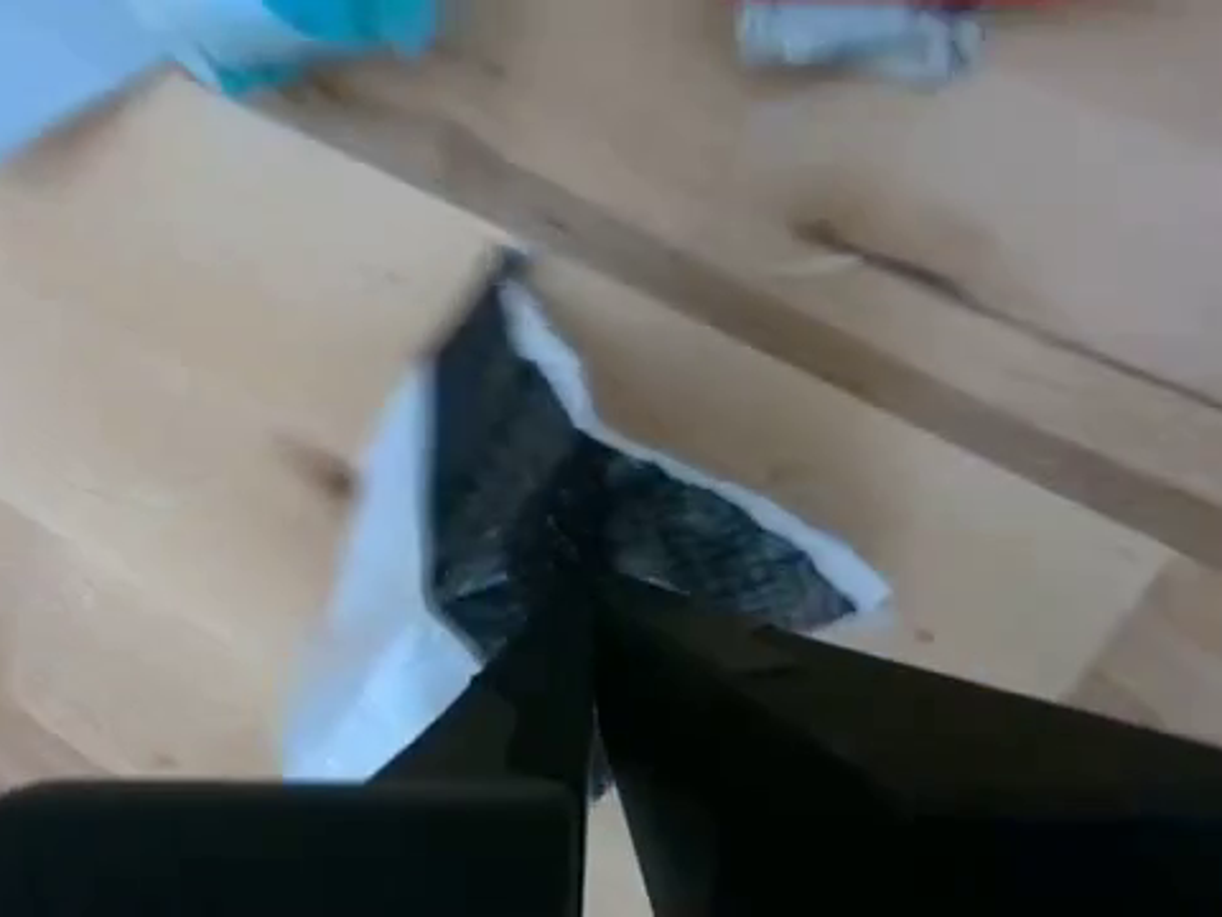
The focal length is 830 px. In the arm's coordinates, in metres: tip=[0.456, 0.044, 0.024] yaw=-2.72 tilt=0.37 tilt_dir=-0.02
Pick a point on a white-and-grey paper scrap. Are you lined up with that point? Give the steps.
White-and-grey paper scrap: pixel (454, 548)
Going straight down, the gripper lands at: (625, 554)
Gap right in the picture: about -0.019 m
Gap up in the picture: about 0.005 m
Picture right, in the arm's axes = (cos(yaw), sin(yaw)) = (cos(-2.72), sin(-2.72)) = (-0.912, -0.409)
Picture up, in the arm's axes = (-sin(yaw), cos(yaw)) = (0.409, -0.912)
Move = gap right * picture right + gap up * picture up = -0.019 * (-0.912, -0.409) + 0.005 * (0.409, -0.912) = (0.019, 0.003) m
Target = tip + move = (0.456, 0.044) + (0.019, 0.003) = (0.475, 0.047) m
Length of the move = sqrt(0.019^2 + 0.003^2) = 0.019 m
Lined up (within 0.02 m)? 0.019 < 0.02, so yes
